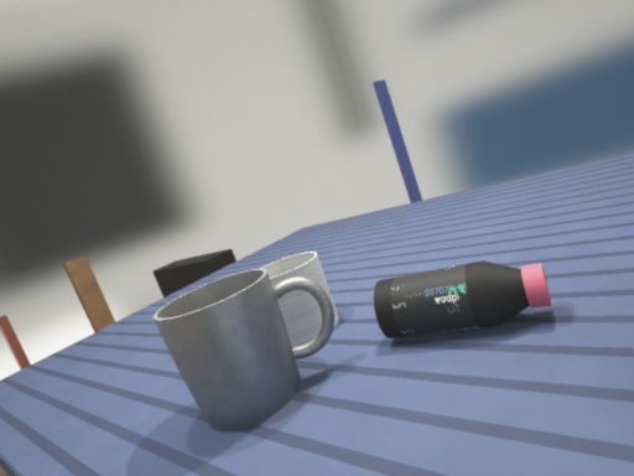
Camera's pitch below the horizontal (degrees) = 9 degrees
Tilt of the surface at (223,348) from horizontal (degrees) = 87 degrees
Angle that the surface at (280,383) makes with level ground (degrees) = 85 degrees
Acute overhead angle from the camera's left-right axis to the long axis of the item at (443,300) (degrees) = 26 degrees
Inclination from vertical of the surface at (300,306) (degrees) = 1 degree
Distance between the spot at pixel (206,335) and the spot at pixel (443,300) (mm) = 170 millimetres
